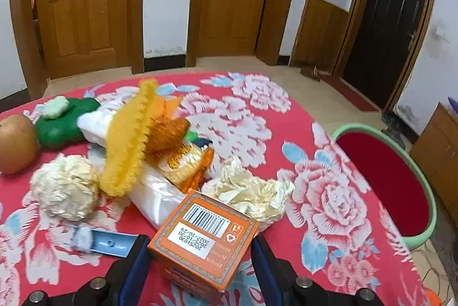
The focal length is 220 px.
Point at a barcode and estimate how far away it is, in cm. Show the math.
Location: (199, 216)
Opposite edges: (187, 211), (225, 229)
Size in the image = √((225 − 187)² + (229 − 211)²) = 42 px
Real size ≈ 2.2 cm
Depth = focal length × real size / size in the image = 220 × 2.2 / 42 = 11.5 cm
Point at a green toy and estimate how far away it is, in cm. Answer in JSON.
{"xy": [56, 133], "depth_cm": 21.1}
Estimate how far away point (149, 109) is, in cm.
14.4
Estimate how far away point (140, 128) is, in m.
0.141
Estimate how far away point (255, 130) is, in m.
0.273
